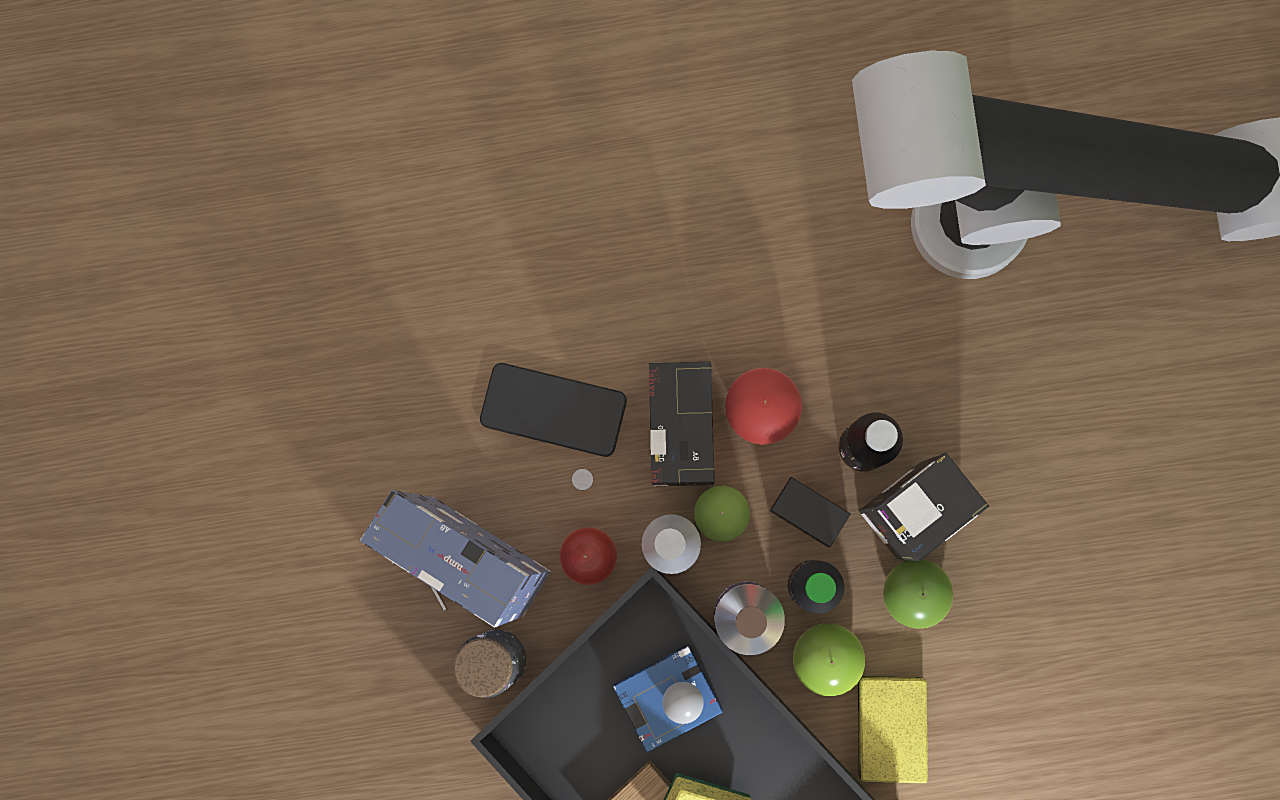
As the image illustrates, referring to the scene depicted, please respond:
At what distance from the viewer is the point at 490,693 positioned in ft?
4.592

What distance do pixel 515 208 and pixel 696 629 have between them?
1.674ft

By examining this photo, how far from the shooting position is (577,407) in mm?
1527

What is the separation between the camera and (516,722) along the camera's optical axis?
1500mm

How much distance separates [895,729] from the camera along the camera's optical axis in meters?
1.459

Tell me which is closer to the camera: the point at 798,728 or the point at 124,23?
the point at 798,728

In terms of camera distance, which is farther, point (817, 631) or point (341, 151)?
point (341, 151)

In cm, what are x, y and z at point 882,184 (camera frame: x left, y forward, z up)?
(-19.6, 112.1, 17.4)

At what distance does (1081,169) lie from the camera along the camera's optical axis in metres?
1.222

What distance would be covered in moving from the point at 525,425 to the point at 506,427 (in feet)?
0.069

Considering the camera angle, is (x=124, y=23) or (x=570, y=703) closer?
(x=570, y=703)

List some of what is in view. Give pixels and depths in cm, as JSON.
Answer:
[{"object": "box", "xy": [651, 691], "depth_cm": 146.5}]

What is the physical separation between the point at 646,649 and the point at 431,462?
31.4 cm

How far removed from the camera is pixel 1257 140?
4.573 feet

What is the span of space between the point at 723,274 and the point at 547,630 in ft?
1.437

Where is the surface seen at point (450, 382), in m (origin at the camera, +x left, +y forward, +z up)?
(0.211, 1.545, 0.020)

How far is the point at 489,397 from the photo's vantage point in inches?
60.35

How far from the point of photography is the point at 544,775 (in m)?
1.492
